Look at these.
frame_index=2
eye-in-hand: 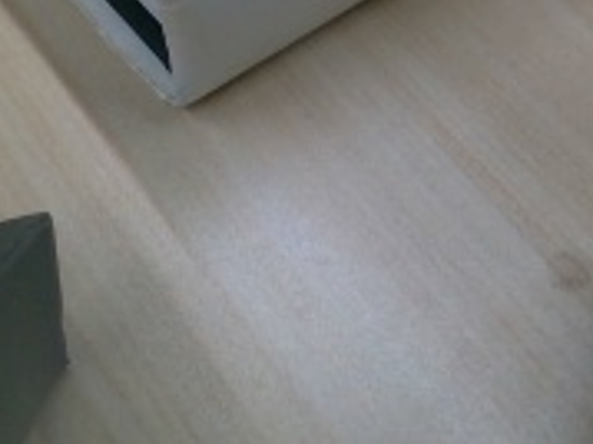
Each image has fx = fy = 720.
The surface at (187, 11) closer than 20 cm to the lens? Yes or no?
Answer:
Yes
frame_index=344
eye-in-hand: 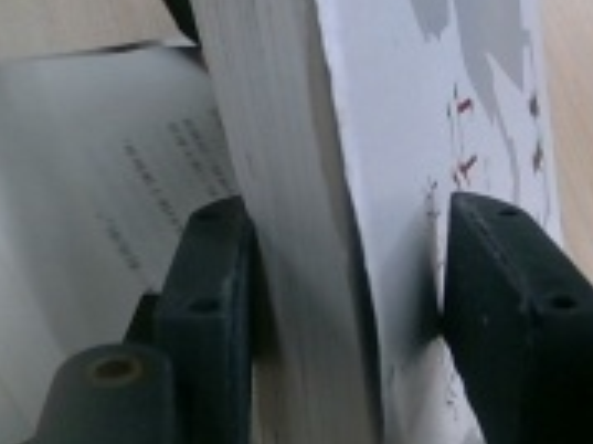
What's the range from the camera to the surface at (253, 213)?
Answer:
9.6 cm
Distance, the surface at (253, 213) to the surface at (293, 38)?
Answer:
2.5 cm
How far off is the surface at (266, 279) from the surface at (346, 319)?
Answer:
1.4 cm
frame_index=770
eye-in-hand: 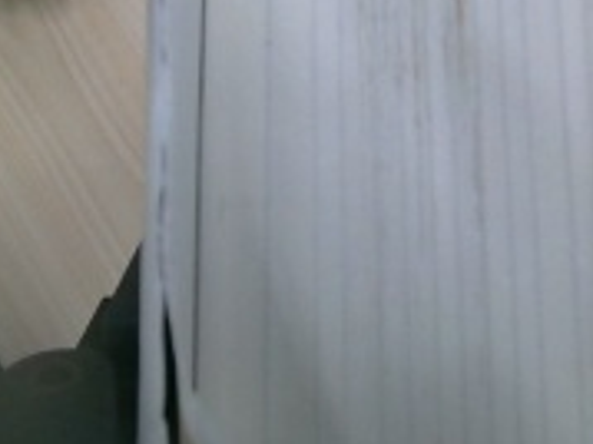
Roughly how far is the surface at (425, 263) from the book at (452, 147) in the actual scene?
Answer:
1.1 cm
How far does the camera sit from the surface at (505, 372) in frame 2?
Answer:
10.1 cm
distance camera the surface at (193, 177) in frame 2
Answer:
11.6 cm
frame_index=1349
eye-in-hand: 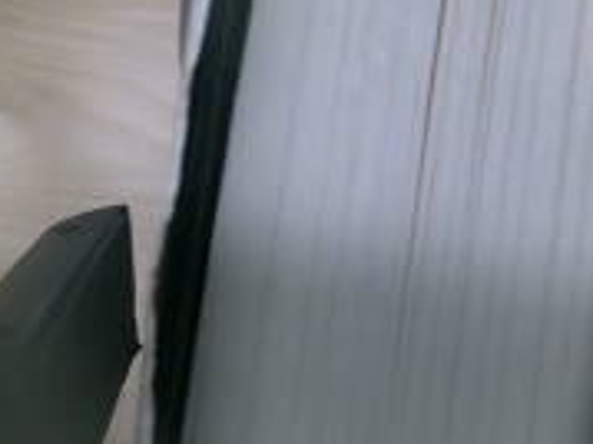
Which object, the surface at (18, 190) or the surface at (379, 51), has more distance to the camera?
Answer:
The surface at (18, 190)
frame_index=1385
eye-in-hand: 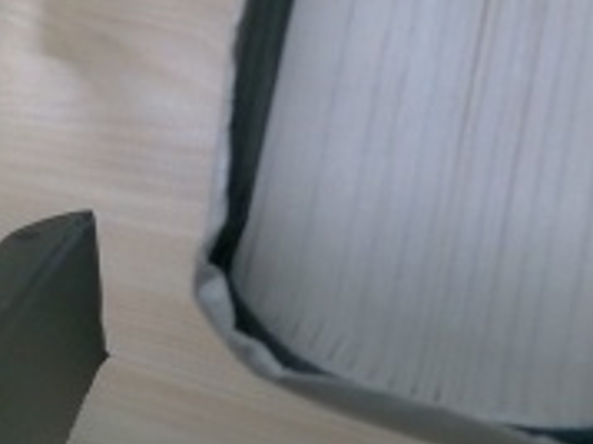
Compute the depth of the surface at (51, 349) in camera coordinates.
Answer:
8.2 cm
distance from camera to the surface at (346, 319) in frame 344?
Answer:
8.9 cm
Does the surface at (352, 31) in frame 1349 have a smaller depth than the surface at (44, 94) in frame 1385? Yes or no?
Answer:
Yes
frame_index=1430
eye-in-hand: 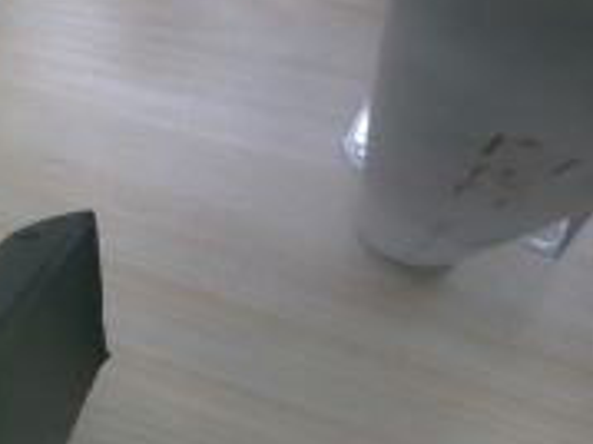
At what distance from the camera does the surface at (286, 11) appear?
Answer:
26.8 cm
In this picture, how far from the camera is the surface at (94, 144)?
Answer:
26.8 cm
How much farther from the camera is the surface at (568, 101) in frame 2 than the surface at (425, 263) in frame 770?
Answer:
5.6 cm
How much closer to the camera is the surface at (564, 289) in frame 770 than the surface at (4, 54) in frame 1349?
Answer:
21.5 cm
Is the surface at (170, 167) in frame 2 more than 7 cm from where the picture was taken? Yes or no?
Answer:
Yes
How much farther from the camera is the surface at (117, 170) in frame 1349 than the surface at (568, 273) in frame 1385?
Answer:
19.3 cm
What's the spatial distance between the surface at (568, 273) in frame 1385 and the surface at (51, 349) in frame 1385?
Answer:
5.9 cm
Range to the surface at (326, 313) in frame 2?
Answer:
10.5 cm
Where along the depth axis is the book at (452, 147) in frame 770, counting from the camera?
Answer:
6.7 cm
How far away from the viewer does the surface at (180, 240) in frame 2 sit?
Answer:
11.0 cm
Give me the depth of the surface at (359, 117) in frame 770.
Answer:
6.8 cm
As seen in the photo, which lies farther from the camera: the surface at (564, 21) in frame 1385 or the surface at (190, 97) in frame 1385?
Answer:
The surface at (190, 97) in frame 1385
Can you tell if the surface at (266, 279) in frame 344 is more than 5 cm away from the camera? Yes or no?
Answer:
Yes
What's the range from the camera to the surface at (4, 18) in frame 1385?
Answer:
29.0 cm
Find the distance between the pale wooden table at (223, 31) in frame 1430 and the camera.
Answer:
26.9 cm
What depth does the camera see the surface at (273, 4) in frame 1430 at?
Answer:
26.9 cm
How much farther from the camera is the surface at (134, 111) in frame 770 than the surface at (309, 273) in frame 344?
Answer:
19.7 cm
